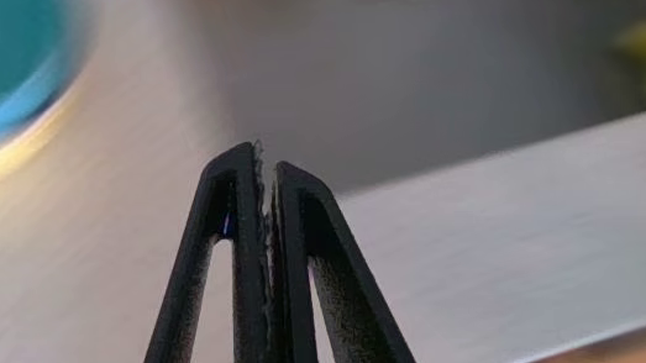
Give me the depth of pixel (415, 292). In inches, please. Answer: About 14.8 inches.
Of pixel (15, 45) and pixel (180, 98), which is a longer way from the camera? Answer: Pixel (180, 98).
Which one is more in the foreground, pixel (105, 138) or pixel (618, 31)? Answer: Pixel (105, 138).
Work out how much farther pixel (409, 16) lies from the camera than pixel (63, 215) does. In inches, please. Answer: About 13.1 inches.
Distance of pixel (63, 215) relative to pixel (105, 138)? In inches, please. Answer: About 1.7 inches.
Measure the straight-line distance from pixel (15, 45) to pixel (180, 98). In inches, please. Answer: About 3.5 inches.
